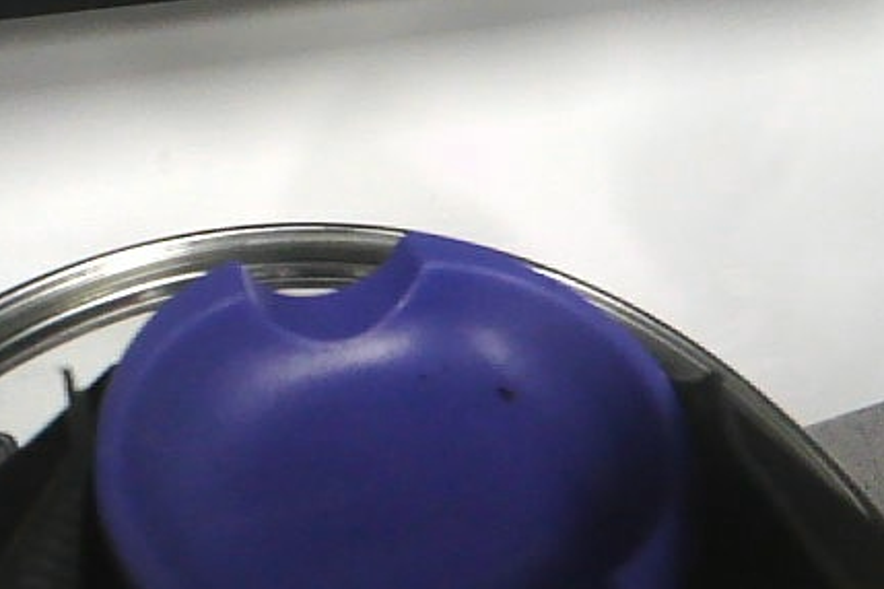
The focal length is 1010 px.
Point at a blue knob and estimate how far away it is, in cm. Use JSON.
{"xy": [398, 480], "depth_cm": 9.6}
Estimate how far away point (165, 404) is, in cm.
9.5
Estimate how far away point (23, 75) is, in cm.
32.3
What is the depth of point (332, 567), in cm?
9.1
